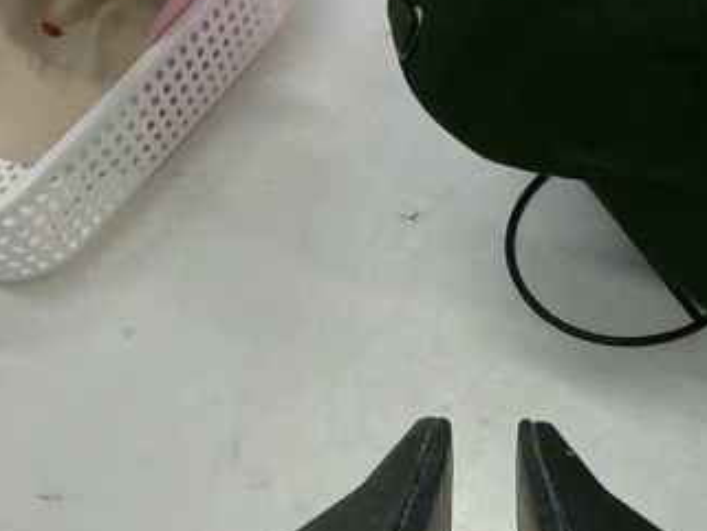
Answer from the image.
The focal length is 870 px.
> In terms of distance to the camera, which is greater: point (470, 36) or point (454, 243)?
point (454, 243)
> Give the depth of point (338, 428) relative to the camera. A rough figure will do.
47 cm
> How far away does point (42, 395) sit from the point where this was shot? A rough figure will do.
55 cm
> Distance between point (470, 36) and point (62, 27) please
A rough figure will do.
50 cm
> Any idea how far point (159, 135) is from point (338, 428)? A rough figure will do.
25 cm
> Which has the larger depth value, point (159, 135) or point (62, 27)?
point (62, 27)
> So how far away from us is point (322, 283) in this picture? A rough figure will do.
53 cm
